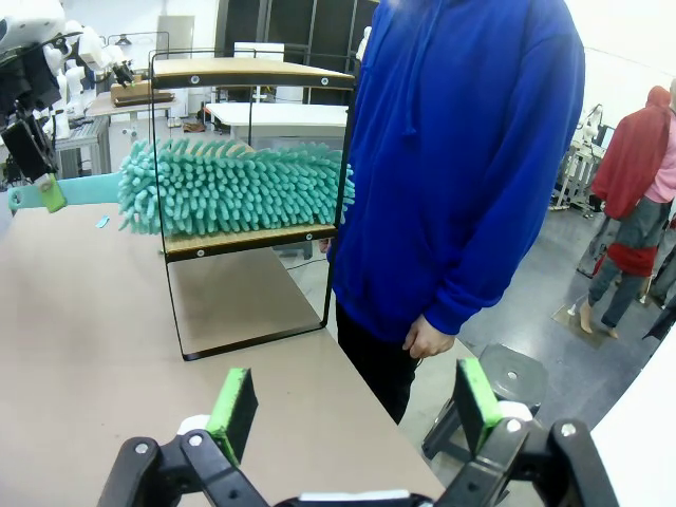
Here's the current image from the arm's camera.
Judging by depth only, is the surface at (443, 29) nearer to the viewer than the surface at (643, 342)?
Yep.

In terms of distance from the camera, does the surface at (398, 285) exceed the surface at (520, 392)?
Nope.

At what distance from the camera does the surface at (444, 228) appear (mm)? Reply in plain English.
The distance from the camera to the surface at (444, 228) is 491 millimetres.

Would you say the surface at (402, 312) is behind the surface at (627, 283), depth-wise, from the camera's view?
Nope.

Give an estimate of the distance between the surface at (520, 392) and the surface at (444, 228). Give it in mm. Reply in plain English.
The surface at (520, 392) and the surface at (444, 228) sit about 834 millimetres from each other.

